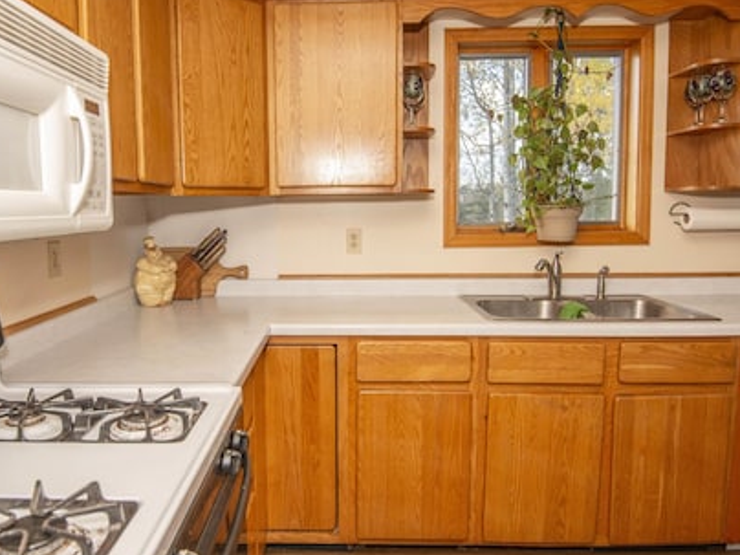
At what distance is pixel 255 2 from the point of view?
2.00 meters

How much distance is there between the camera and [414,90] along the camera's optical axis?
2.26m

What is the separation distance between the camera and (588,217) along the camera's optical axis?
258 cm

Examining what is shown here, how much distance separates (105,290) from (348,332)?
36.5 inches

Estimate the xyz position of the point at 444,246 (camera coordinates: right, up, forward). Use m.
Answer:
(0.33, 0.14, 2.46)

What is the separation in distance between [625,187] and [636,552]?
4.93 ft

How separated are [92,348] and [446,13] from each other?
1856mm

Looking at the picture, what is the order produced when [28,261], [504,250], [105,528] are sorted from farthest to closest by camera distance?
[504,250] → [28,261] → [105,528]

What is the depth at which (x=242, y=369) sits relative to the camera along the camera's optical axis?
1.35 m

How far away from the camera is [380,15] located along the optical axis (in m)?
2.07

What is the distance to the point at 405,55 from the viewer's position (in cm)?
235

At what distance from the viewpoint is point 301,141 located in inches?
82.6

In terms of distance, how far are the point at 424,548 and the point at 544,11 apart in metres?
2.13

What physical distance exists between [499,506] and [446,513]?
0.62 ft

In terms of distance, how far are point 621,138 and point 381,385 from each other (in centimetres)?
161

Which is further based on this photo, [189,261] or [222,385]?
[189,261]

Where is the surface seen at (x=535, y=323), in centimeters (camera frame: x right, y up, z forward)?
(57, -16, 192)

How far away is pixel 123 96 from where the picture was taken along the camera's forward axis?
1.44 m

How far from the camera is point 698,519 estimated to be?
2.04 m

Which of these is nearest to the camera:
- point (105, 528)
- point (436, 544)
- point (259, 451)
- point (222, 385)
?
point (105, 528)

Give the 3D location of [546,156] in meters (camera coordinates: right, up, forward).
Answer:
(0.70, 0.48, 2.20)

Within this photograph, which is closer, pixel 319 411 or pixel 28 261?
pixel 28 261

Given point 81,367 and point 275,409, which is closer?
point 81,367
